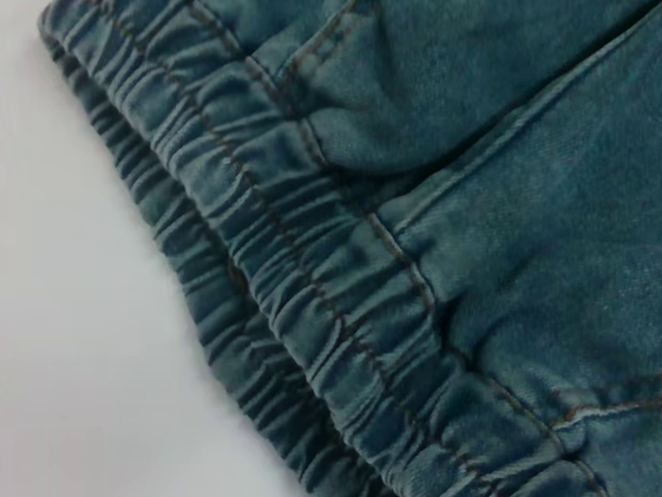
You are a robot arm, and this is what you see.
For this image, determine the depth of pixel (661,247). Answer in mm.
Looks like 238 mm.
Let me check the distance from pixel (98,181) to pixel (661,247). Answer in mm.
189 mm or so.
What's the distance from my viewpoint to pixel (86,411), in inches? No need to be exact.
The depth is 9 in.
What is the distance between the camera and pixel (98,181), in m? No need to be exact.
I'd say 0.25 m.
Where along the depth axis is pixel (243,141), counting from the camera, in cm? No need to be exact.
Approximately 24 cm.
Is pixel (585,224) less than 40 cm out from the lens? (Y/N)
Y
